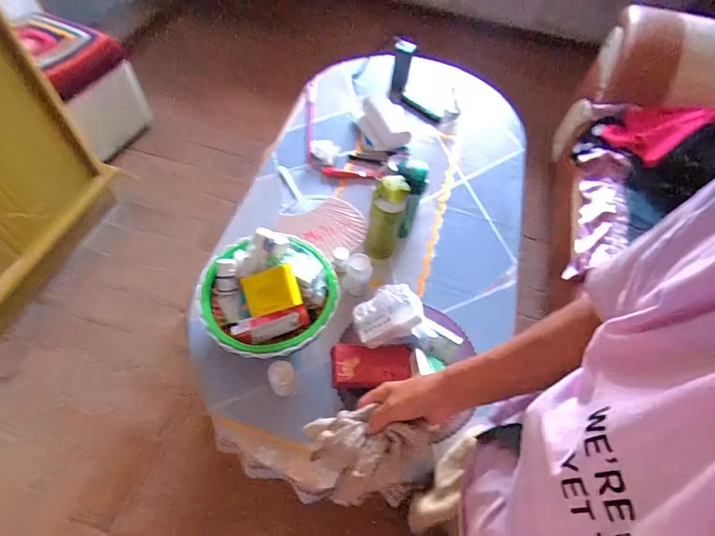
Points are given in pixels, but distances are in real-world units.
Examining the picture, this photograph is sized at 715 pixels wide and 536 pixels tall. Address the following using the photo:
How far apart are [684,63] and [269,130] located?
59.69 inches

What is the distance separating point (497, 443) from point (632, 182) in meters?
1.178

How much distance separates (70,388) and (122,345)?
0.177m

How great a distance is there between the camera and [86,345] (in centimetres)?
128.2

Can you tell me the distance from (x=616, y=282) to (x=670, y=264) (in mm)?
113

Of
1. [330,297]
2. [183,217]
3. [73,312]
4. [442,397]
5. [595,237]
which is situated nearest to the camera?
[442,397]

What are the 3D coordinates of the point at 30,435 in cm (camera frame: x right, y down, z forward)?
(-92.1, 47.1, 113.5)

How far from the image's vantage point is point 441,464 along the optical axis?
60.1 centimetres

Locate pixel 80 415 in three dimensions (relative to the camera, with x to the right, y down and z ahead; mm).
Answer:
(-797, 424, 1161)

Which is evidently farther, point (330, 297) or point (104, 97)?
point (104, 97)

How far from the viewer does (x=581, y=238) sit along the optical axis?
3.768 feet

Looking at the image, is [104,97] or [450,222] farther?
[104,97]

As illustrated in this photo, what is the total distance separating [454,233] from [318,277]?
0.422 meters

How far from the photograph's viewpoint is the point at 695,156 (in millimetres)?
1244

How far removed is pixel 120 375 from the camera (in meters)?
1.229

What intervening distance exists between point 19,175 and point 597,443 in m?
1.521

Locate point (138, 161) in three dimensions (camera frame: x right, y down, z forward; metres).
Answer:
(-0.933, -0.455, 1.719)

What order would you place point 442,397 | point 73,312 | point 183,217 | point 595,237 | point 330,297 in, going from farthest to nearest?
point 183,217 → point 73,312 → point 595,237 → point 330,297 → point 442,397

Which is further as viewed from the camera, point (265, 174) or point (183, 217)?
point (183, 217)

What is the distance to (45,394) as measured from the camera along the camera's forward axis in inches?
46.63

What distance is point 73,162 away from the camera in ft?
4.196

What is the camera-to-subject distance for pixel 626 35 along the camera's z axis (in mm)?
1658

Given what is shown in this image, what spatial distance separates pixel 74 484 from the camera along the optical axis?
3.455 ft
